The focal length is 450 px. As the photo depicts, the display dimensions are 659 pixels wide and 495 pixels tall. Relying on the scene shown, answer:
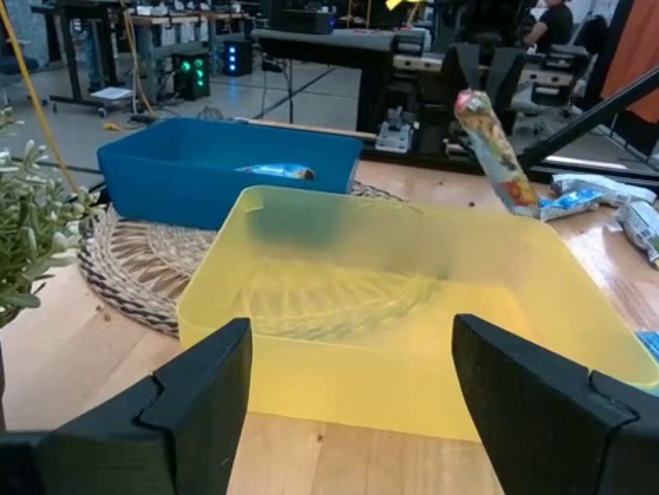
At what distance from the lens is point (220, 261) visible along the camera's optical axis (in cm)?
31.0

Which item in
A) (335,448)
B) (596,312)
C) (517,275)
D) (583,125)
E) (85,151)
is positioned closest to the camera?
(335,448)

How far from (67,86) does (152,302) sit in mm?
5316

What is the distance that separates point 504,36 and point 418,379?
0.366m

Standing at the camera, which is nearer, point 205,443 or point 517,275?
point 205,443

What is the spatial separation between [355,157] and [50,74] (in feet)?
18.485

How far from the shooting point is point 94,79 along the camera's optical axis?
449.8cm

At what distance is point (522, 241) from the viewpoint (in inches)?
15.40

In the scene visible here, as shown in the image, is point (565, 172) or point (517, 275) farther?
point (565, 172)

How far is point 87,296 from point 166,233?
11.0cm

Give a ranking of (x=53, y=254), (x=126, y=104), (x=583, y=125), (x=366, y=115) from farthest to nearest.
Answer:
(x=126, y=104) > (x=366, y=115) > (x=583, y=125) > (x=53, y=254)

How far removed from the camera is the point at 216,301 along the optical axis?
0.308 m

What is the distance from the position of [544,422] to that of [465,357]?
0.028m

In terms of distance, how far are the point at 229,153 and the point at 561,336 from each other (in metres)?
0.446

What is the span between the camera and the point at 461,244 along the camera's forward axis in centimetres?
40.4

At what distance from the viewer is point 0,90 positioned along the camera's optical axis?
14.152 feet

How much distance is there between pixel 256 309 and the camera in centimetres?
35.4

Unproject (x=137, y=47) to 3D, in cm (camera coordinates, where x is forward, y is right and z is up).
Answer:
(453.9, -199.3, 206.9)

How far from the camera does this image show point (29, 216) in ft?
0.489

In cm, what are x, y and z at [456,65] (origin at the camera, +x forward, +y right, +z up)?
(43.5, 12.1, 17.4)

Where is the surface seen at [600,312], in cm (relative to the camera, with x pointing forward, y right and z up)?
(28.9, 17.1, -4.1)

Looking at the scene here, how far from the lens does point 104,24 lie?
13.884ft
